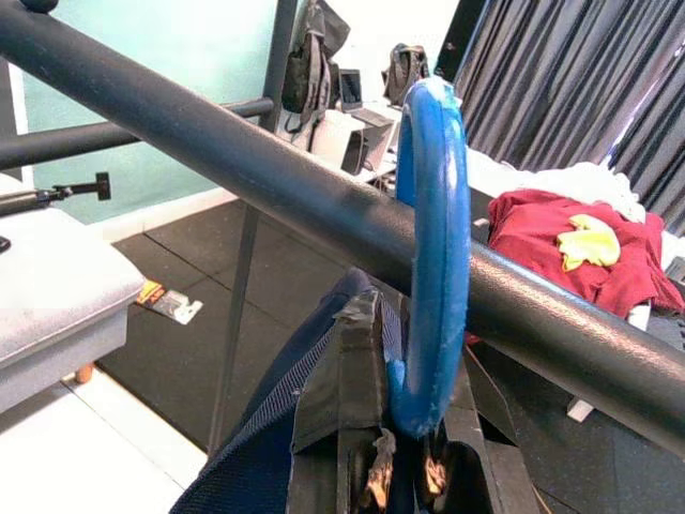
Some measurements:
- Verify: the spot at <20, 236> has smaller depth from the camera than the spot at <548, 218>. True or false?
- True.
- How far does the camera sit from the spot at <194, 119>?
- 119 millimeters.
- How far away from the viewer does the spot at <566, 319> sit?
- 94 millimeters.
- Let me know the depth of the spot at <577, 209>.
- 1428 millimeters.
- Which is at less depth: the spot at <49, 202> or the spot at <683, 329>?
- The spot at <49, 202>.
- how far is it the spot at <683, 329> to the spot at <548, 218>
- 459 millimeters.
